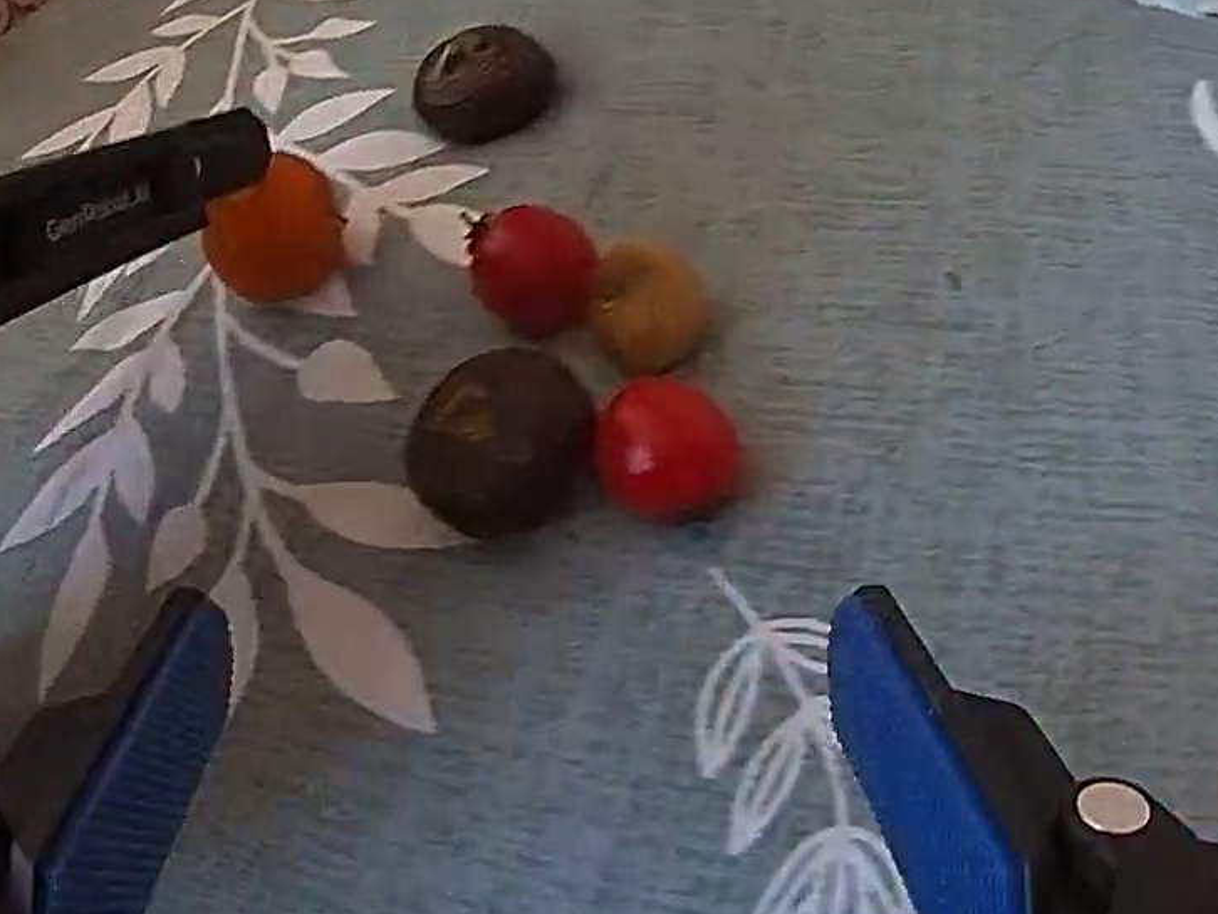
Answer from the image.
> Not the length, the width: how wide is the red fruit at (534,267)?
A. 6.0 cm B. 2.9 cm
B
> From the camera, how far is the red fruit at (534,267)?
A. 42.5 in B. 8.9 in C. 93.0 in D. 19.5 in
B
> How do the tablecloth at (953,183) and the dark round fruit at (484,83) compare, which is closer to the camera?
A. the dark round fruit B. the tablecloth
B
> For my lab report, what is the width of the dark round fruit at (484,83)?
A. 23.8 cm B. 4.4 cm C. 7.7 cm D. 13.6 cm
B
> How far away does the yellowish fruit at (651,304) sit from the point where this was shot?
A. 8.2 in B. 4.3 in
A
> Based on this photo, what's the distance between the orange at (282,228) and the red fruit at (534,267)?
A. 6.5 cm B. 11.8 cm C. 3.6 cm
A
